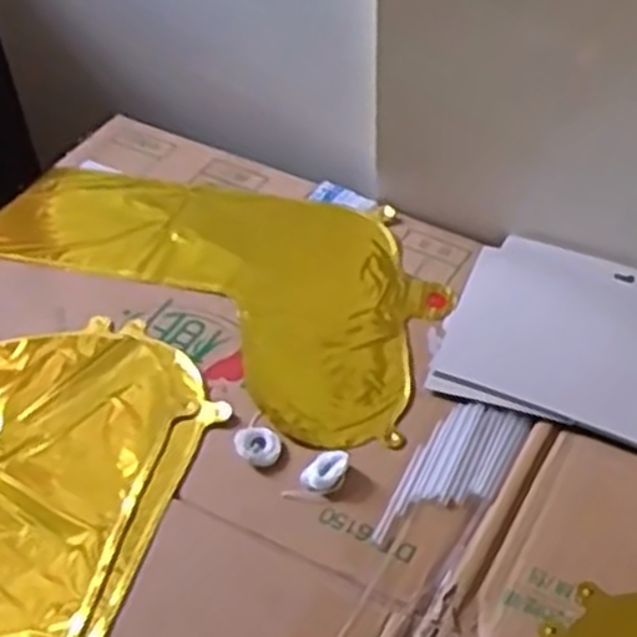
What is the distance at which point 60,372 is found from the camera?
70.6 centimetres

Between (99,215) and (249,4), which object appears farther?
(249,4)

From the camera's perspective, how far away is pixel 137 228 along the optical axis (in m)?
0.821

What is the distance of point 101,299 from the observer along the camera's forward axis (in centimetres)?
75.9

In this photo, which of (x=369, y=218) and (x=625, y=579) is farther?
(x=369, y=218)

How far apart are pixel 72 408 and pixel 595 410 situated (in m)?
0.359

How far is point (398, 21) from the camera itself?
726 mm

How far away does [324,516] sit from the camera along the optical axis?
60.9cm

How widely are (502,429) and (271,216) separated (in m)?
0.299

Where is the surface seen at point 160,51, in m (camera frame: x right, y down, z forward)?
(-0.198, -0.336, 1.296)

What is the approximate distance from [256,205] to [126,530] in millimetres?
348

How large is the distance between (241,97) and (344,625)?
96.4 centimetres

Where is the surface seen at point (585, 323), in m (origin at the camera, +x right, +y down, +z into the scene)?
(0.202, 0.004, 0.724)

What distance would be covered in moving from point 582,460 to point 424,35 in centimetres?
32.7

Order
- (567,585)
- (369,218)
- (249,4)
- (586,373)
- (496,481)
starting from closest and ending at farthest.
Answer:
(567,585), (496,481), (586,373), (369,218), (249,4)

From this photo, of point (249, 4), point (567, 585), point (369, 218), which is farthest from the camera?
point (249, 4)

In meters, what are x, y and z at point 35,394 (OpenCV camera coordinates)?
(-0.195, 0.054, 0.692)

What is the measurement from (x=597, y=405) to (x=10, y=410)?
404mm

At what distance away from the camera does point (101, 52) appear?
124.8cm

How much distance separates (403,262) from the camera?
78.6 cm

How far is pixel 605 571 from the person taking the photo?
0.572m

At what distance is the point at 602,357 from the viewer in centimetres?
69.9

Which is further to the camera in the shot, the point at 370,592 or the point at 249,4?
the point at 249,4
